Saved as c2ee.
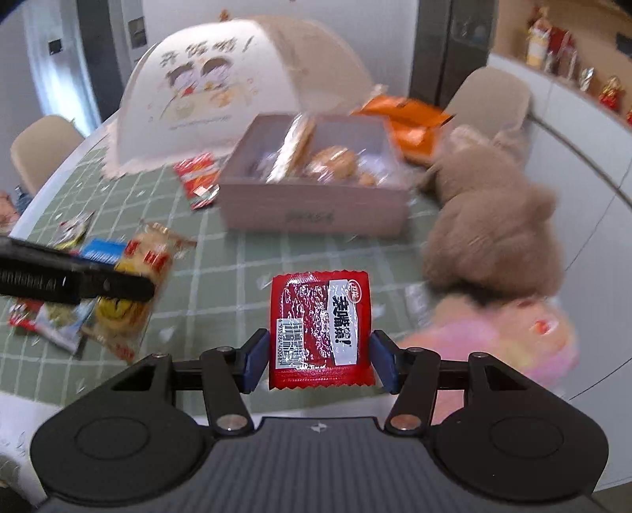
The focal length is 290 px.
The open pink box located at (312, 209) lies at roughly 29.4 centimeters from the camera.
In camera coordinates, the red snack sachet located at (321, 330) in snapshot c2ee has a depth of 12.5 centimeters.
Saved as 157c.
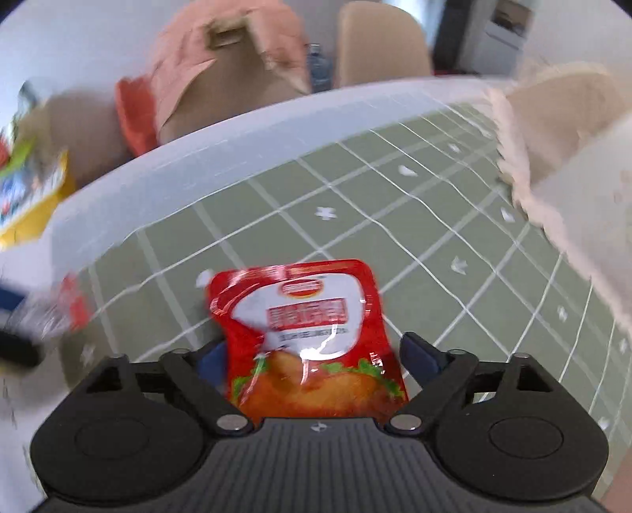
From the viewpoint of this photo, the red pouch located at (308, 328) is 12.8 centimeters away.
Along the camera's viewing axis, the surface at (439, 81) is 45.8 centimeters out.
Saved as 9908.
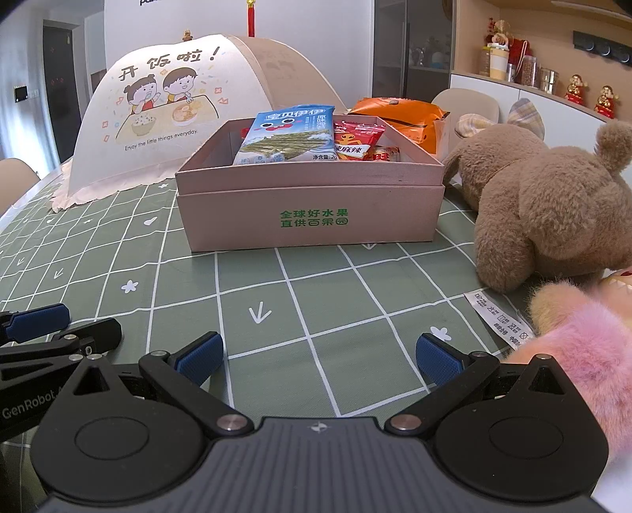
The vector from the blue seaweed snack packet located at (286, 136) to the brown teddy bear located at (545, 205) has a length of 21.5 centimeters.
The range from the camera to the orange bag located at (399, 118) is 35.5 centimeters.
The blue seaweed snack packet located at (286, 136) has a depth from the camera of 24.9 centimeters.
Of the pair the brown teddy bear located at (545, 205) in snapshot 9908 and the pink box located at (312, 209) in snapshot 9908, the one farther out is the pink box.
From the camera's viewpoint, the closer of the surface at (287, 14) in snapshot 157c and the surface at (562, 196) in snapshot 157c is the surface at (562, 196) in snapshot 157c.
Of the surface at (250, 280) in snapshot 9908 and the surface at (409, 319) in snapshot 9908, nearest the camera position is the surface at (409, 319) in snapshot 9908.
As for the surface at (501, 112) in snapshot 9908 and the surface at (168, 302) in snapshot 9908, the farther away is the surface at (501, 112) in snapshot 9908.
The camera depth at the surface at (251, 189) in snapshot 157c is 23.2 centimeters.
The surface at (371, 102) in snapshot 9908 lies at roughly 36.8 centimeters from the camera.
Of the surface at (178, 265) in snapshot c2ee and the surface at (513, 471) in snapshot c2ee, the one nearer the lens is the surface at (513, 471) in snapshot c2ee.
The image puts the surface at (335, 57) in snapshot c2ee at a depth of 57.8 centimeters.
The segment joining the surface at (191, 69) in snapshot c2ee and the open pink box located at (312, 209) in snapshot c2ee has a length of 38.6 centimeters.
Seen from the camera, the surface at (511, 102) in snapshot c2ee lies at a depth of 83.3 centimeters.
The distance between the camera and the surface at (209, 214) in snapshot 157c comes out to 21.3 centimeters.
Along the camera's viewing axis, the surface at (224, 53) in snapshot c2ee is 40.7 centimeters out.
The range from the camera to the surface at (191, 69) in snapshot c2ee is 40.6 centimeters.
